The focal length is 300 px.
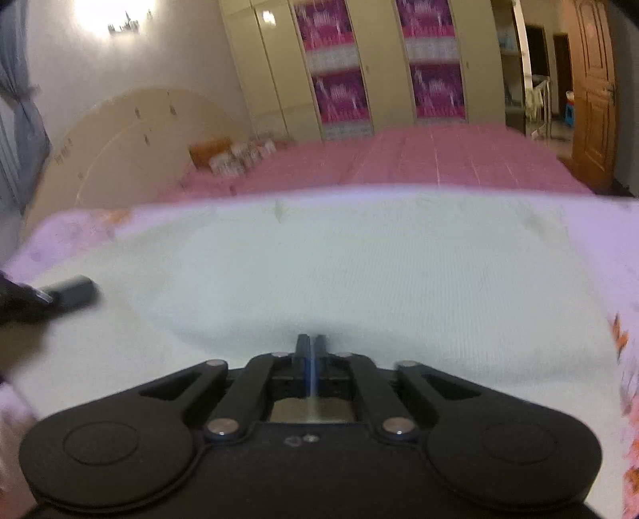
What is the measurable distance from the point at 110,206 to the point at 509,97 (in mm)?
3022

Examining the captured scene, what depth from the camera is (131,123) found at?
3.647 ft

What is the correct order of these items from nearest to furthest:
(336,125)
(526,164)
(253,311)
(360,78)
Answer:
(253,311) < (526,164) < (360,78) < (336,125)

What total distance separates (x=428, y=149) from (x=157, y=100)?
4.628 ft

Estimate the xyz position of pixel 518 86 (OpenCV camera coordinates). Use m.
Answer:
(1.836, -1.676, 1.771)

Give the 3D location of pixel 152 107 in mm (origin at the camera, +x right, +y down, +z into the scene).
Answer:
(-852, -877, 1216)

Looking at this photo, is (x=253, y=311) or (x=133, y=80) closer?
(x=253, y=311)

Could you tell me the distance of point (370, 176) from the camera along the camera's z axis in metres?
1.010

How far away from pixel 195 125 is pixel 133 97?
50.2cm

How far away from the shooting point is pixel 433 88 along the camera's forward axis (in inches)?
68.75

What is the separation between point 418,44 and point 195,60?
156.4 cm

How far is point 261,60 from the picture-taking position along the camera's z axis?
6.110ft

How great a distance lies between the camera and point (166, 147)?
136.0 cm

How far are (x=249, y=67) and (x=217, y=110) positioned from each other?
578 millimetres

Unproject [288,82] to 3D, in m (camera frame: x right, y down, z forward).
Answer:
(-0.191, -1.491, 1.961)

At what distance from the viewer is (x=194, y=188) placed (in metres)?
1.392

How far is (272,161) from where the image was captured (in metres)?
1.665

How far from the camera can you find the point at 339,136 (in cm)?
218.6

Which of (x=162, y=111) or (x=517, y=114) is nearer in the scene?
(x=162, y=111)

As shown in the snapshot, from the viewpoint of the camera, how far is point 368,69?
1778 millimetres

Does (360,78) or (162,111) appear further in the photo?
(360,78)

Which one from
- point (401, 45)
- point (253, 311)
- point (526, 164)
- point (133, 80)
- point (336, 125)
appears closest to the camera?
point (253, 311)

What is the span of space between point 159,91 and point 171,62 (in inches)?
11.76
